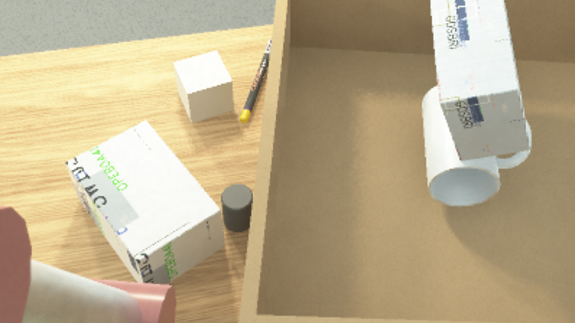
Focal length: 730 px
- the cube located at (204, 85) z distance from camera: 739 mm
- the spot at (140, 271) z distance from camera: 622 mm
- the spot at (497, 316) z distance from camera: 641 mm
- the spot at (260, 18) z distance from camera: 1858 mm
